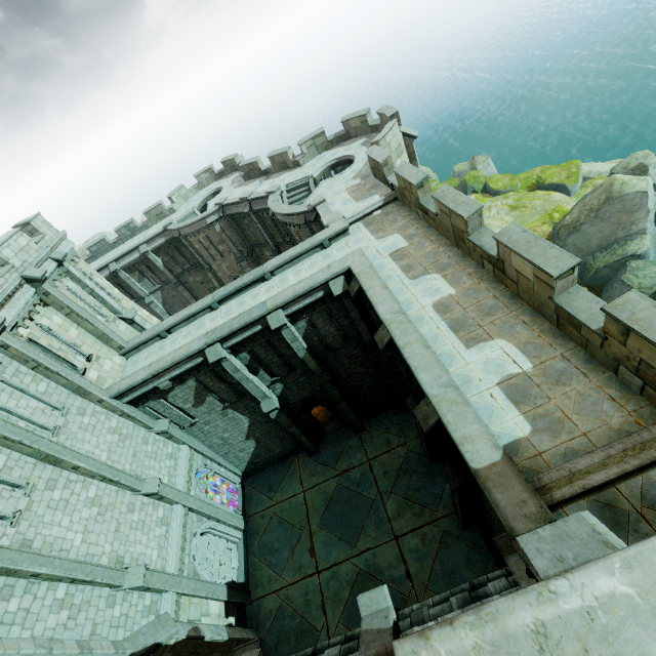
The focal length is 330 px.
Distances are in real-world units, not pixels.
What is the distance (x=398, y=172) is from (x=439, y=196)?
3.56 metres

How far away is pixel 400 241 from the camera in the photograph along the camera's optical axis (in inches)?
561

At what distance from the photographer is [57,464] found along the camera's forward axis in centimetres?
1198

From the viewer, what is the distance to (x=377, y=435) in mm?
19516

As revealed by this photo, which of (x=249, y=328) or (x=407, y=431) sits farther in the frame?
(x=407, y=431)

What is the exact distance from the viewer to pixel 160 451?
16547mm

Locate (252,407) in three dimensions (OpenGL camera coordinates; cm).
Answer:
(-418, -440, -1819)

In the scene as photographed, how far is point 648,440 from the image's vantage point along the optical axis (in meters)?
6.12

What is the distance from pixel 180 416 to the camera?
57.1ft

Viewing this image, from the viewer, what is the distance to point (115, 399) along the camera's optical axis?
15281 millimetres

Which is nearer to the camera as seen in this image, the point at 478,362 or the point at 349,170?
the point at 478,362

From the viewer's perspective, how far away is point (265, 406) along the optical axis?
17422mm

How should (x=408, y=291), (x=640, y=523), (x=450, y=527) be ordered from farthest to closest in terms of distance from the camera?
(x=450, y=527) → (x=408, y=291) → (x=640, y=523)

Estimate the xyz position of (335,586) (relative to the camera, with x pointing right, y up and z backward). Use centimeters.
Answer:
(36, -1219, -1545)

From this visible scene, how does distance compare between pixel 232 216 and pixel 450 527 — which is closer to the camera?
pixel 450 527

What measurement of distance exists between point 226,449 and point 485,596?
16143 millimetres

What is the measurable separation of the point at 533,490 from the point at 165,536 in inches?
590

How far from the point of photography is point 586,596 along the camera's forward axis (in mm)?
1080

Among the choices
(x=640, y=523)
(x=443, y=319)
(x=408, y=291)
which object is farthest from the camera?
(x=408, y=291)

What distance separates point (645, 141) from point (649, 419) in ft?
193

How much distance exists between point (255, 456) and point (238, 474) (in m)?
1.69

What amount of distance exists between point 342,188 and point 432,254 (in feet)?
31.2

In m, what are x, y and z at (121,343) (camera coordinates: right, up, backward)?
(-10.93, -0.84, -17.36)
